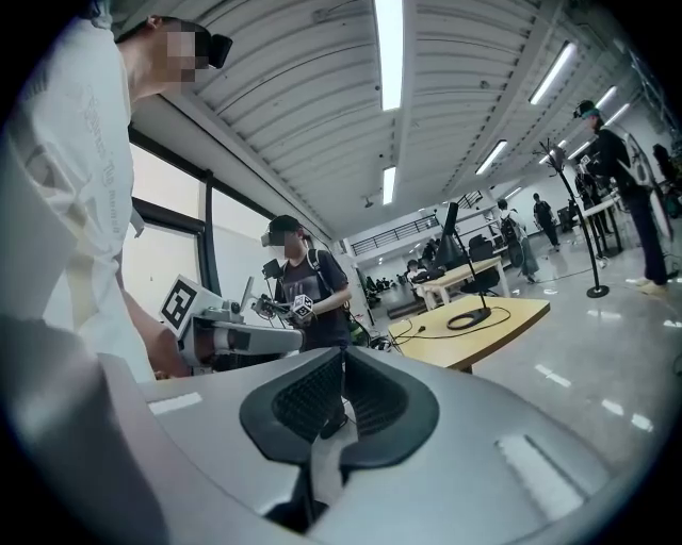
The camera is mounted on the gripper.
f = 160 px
depth check: the surface at 288,171 vs the surface at 208,256, which is farther

The surface at 288,171.

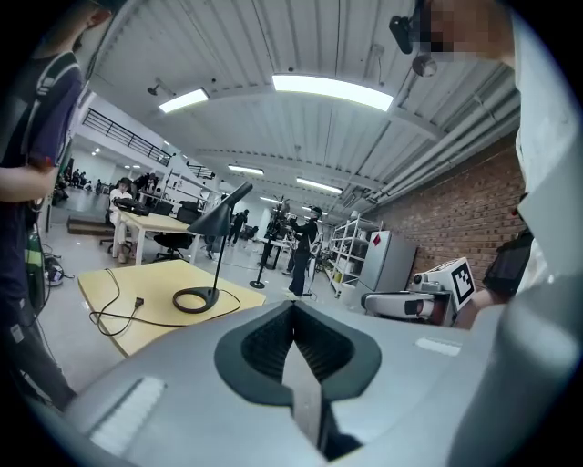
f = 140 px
depth check: the surface at 406,177 vs the surface at 244,261, which is farther

The surface at 244,261.

